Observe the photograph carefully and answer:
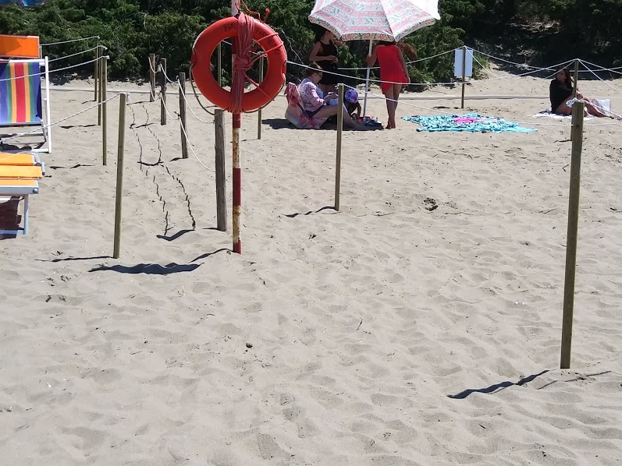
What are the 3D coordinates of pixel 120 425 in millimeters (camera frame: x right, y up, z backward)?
(-781, -792, -4035)

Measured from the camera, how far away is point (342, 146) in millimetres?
10269

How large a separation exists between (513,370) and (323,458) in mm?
1338

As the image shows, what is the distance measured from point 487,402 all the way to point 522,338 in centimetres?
91

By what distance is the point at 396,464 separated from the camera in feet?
12.2

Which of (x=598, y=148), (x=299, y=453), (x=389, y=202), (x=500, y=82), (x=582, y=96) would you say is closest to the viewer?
(x=299, y=453)

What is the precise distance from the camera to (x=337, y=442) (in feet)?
12.9

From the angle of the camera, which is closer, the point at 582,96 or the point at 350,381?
the point at 350,381

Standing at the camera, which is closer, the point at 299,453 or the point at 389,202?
the point at 299,453

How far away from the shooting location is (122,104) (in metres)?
6.35

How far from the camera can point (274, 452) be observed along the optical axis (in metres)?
3.83

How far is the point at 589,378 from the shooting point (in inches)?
181

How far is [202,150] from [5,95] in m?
2.15

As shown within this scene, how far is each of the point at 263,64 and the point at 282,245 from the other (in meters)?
1.27

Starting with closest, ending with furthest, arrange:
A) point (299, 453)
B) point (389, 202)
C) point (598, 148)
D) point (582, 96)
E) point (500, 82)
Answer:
point (299, 453) < point (389, 202) < point (598, 148) < point (582, 96) < point (500, 82)

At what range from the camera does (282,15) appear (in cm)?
1660

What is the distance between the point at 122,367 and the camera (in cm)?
462

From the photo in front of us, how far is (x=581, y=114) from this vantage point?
4301 millimetres

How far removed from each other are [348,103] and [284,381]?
7360 millimetres

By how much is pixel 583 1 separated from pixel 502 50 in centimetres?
192

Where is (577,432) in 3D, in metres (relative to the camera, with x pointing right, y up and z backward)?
(1.11, -0.83, -3.99)

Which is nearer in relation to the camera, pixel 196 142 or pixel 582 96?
pixel 196 142

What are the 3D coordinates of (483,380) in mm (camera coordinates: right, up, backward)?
(827, -705, -4596)
